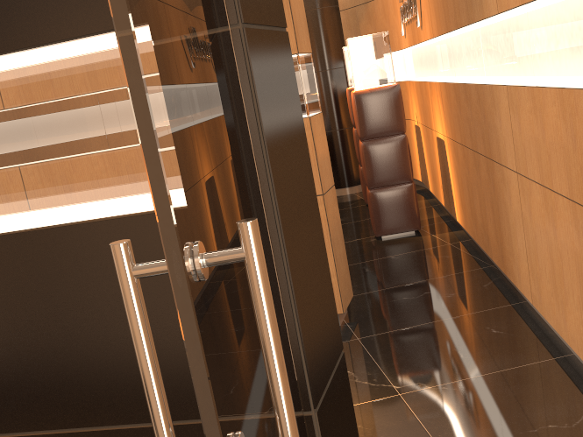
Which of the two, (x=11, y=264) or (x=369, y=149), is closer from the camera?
(x=11, y=264)

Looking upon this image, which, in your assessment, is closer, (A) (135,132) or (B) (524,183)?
(A) (135,132)

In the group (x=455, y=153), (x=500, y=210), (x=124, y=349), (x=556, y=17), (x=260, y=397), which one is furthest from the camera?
(x=455, y=153)

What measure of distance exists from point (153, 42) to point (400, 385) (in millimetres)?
3540

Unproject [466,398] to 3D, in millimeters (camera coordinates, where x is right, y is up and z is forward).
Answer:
(882, -903, 3858)

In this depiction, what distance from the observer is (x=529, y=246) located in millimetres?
4590

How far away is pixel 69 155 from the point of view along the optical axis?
1791 mm

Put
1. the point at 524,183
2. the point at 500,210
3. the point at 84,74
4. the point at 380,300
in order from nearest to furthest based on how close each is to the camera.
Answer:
the point at 84,74 → the point at 524,183 → the point at 500,210 → the point at 380,300

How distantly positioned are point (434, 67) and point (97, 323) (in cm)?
616

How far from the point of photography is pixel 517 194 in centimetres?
468

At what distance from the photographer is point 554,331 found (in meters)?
4.52

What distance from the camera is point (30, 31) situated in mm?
1745

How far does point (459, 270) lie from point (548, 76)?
9.11ft

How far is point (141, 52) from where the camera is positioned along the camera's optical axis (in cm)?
81

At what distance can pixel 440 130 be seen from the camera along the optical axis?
7737 mm

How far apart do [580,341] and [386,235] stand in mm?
4093

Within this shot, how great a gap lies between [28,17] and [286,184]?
2.21ft

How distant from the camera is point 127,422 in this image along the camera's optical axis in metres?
1.90

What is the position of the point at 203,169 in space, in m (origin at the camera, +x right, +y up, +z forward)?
(-0.12, 0.07, 1.05)

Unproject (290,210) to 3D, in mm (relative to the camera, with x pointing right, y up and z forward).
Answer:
(-2, 18, 1805)

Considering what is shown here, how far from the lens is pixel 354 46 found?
24.7 ft

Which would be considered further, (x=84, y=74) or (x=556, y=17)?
(x=556, y=17)

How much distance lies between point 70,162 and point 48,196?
0.10m
